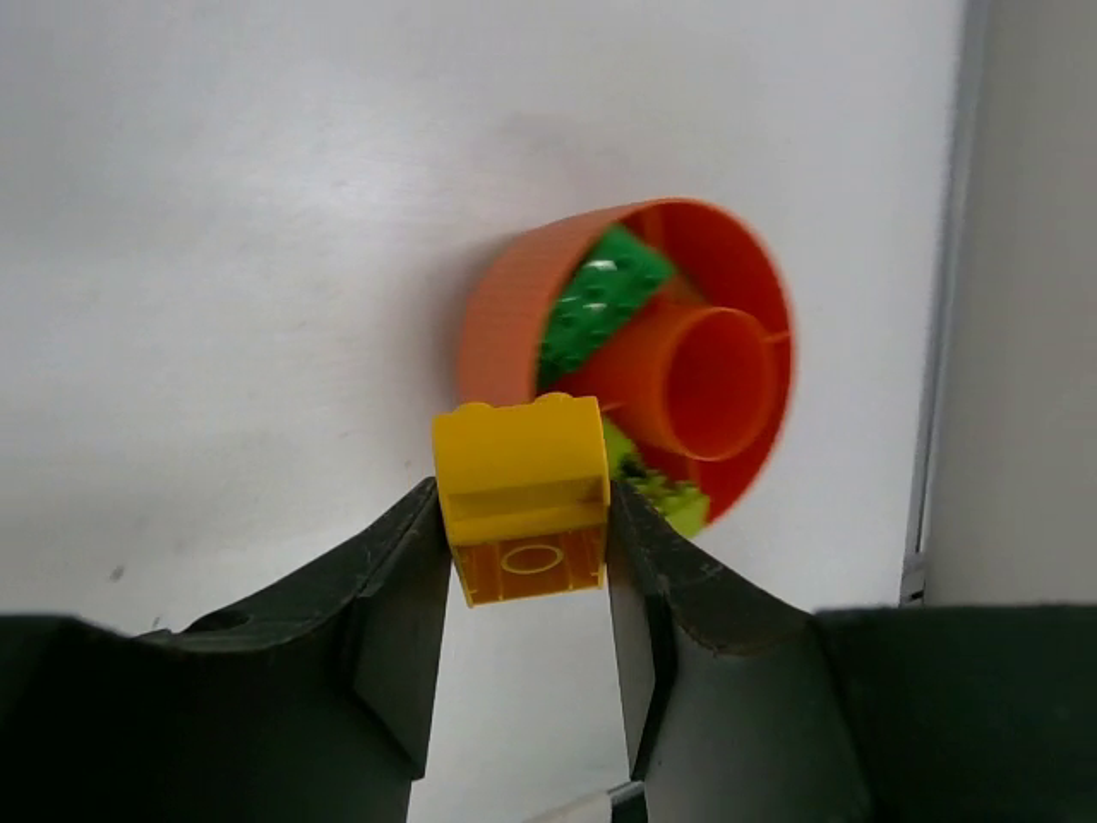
Query: Reading the image line by line, starting at the top like a page of text, which of the green lego at (623, 270) or the small yellow plastic brick at (523, 472) comes earlier?
Result: The green lego.
Query: If the camera were focused on the small yellow plastic brick at (523, 472), would switching to the green lego at (623, 270) mean focusing nearer?
Result: No.
